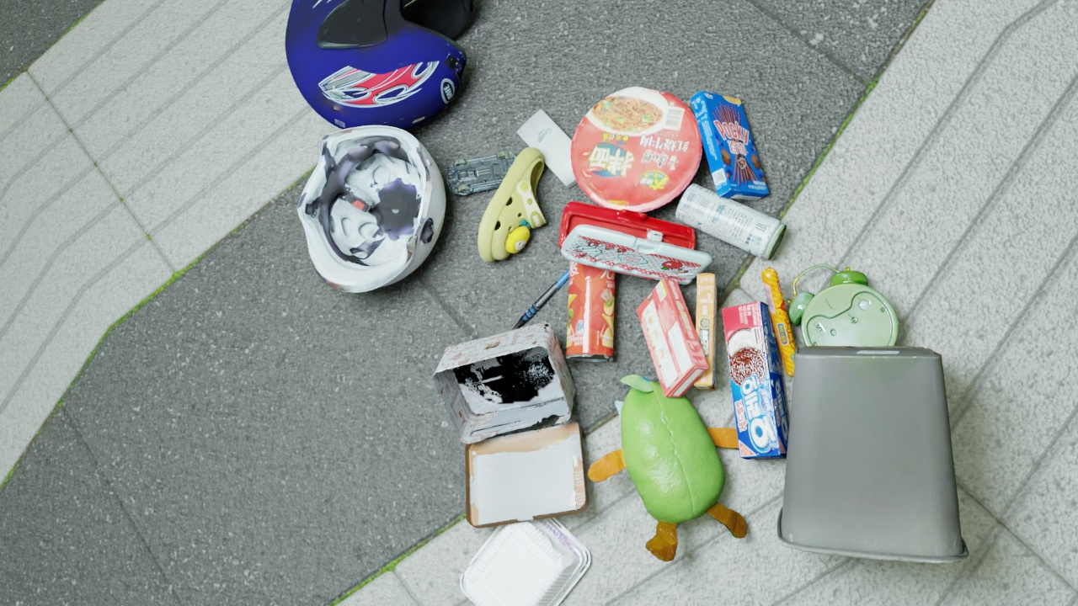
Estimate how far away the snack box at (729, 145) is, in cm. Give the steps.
Edges: (711, 92), (744, 200)
True size ≈ 16.0 cm
Size in the image = √((744 − 711)² + (200 − 92)²) = 113 px
Focal length ≈ 770 px
Depth = focal length × true size ÷ size in the image = 770 × 16.0 ÷ 113 = 109.0 cm
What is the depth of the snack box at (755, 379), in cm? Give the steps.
Edges: (747, 303), (766, 458)
True size ≈ 21.0 cm
Size in the image = √((766 − 747)² + (458 − 303)²) = 156 px
Depth = focal length × true size ÷ size in the image = 770 × 21.0 ÷ 156 = 103.7 cm
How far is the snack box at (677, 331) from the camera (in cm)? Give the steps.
Edges: (653, 288), (690, 388)
True size ≈ 14.4 cm
Size in the image = √((690 − 653)² + (388 − 288)²) = 107 px
Depth = focal length × true size ÷ size in the image = 770 × 14.4 ÷ 107 = 103.6 cm
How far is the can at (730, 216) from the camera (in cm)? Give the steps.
Edges: (680, 199), (778, 242)
True size ≈ 15.2 cm
Size in the image = √((778 − 680)² + (242 − 199)²) = 107 px
Depth = focal length × true size ÷ size in the image = 770 × 15.2 ÷ 107 = 109.4 cm
